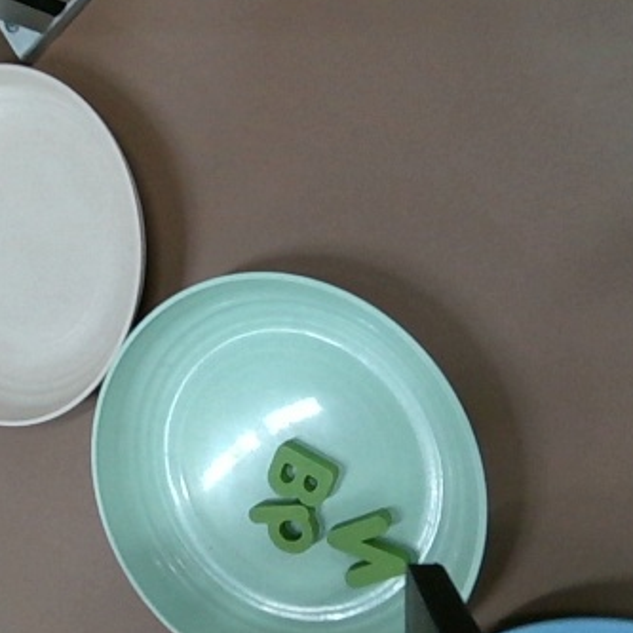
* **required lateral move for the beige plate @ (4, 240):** Left.
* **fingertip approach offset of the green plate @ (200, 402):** 8 in.
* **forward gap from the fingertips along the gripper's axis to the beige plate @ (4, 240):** 11 in.
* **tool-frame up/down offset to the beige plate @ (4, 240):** Up 3 in.
